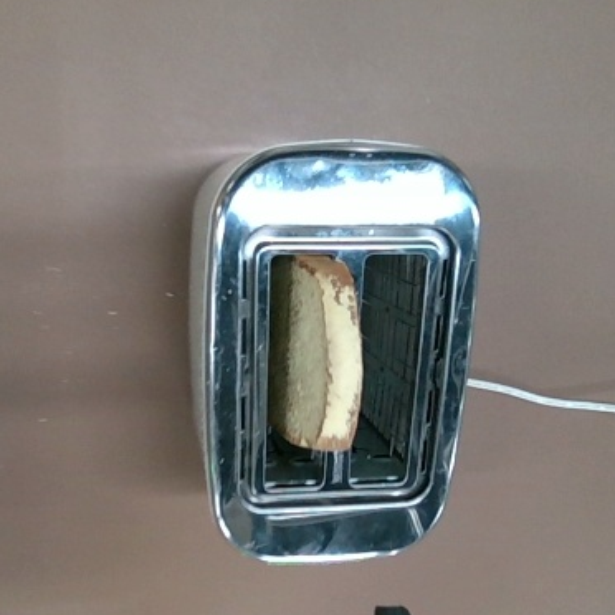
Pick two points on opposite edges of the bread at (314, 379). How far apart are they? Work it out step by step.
Actual span ≈ 10.6 cm
Endpoints: (314, 255), (314, 448)
Span in the image = 448 − 255 = 193 px
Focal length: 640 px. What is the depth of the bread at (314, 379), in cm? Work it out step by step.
Depth = focal length × actual span ÷ span in the image = 640 × 10.6 ÷ 193 = 35.2 cm
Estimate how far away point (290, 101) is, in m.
0.483
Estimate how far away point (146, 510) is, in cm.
57.2
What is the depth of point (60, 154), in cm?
47.8
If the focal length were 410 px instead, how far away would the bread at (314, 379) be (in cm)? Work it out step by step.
Depth = focal length × actual span ÷ span in the image = 410 × 10.6 ÷ 193 = 22.5 cm
